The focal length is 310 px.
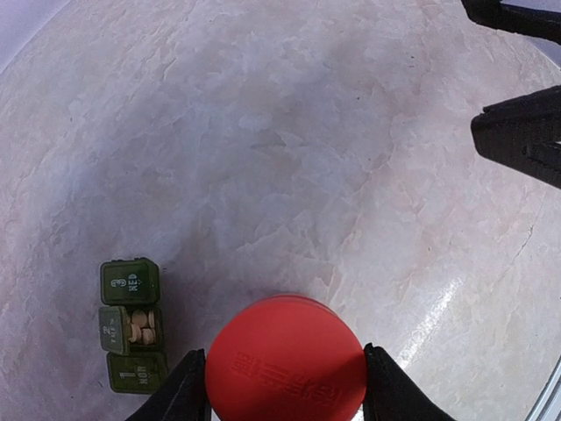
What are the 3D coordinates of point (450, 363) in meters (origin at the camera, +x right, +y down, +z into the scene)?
(0.121, 0.109, 0.179)

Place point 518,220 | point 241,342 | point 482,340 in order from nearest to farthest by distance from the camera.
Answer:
point 241,342
point 482,340
point 518,220

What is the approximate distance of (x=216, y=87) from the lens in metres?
0.240

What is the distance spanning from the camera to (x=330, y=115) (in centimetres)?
23.0

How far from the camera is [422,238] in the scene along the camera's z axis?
0.667 ft

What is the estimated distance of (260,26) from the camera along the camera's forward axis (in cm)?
25.7

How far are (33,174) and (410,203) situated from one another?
0.331 meters

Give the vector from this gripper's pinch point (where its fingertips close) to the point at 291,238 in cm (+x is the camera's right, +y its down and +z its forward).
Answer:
(0.5, -3.3, 11.2)

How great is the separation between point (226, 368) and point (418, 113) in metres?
0.232

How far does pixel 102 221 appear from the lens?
8.41 inches

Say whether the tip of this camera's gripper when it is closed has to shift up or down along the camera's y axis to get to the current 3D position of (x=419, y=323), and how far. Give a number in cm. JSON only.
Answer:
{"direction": "down", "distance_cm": 2.6}

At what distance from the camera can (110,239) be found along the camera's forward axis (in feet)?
0.689

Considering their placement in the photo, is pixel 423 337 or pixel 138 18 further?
pixel 138 18

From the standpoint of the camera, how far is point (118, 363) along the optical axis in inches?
6.39

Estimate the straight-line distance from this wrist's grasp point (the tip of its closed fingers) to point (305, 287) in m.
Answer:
0.105

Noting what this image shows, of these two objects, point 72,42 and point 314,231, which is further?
point 72,42

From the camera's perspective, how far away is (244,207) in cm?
21.3

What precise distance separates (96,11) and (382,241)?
0.412 metres

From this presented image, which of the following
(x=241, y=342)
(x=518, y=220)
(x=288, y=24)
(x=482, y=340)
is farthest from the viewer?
(x=288, y=24)

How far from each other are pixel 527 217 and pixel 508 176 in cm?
3.8

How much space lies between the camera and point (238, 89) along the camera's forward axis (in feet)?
0.782

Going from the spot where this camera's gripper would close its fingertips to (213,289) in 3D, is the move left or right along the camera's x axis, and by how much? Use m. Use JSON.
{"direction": "left", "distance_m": 0.047}

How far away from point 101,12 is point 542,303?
0.552 metres

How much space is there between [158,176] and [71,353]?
16.0 centimetres

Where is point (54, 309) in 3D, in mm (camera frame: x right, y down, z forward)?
(-185, 80, 197)

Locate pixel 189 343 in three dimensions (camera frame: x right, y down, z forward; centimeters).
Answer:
(-6.2, 8.9, 19.0)

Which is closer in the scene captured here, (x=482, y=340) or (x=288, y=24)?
(x=482, y=340)
